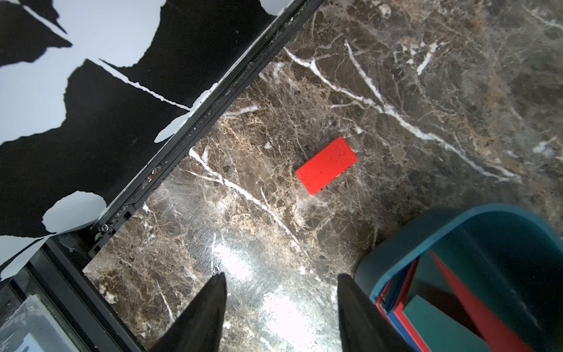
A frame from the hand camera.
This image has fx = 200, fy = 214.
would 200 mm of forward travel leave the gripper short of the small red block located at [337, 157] no
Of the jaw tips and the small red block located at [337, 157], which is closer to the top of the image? the small red block located at [337, 157]
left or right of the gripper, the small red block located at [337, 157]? right
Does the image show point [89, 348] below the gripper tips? yes
